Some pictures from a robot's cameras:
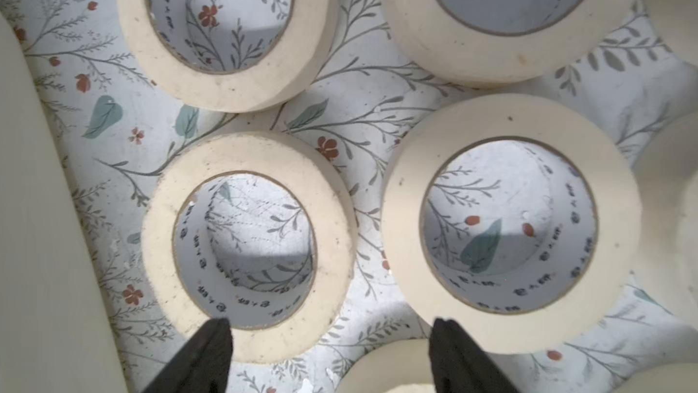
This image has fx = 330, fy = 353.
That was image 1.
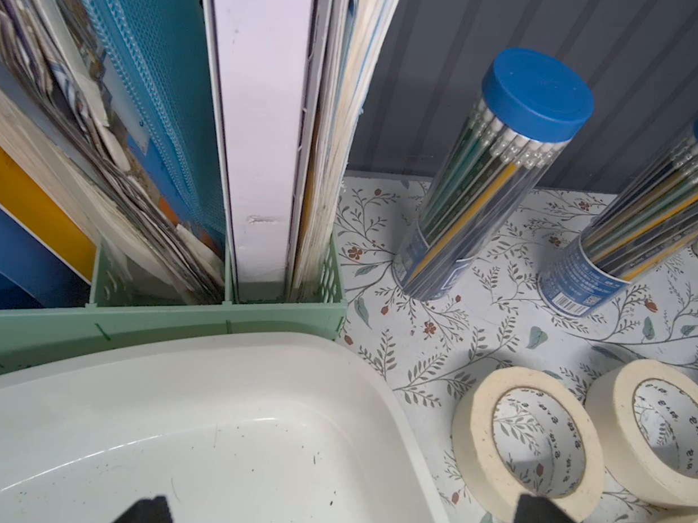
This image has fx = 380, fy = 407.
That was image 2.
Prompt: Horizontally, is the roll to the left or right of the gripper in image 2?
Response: Right

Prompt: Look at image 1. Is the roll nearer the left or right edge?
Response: Left

